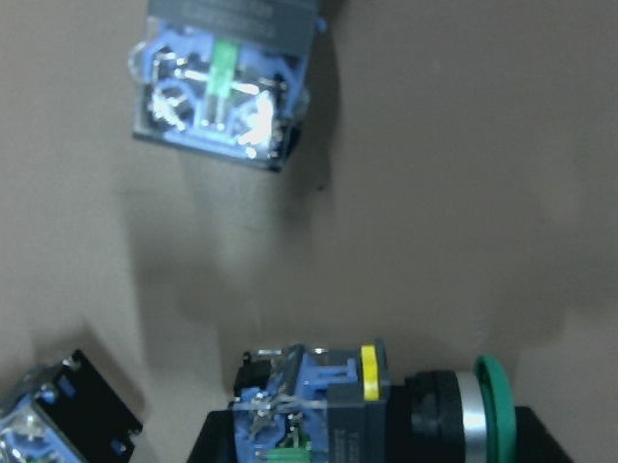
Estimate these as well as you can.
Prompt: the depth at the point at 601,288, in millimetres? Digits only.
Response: 152

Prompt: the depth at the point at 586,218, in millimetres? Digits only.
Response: 147

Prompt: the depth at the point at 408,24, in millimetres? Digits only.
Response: 134

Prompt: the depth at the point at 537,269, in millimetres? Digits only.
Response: 151

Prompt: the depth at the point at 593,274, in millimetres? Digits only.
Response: 151

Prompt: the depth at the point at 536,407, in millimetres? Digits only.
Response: 163

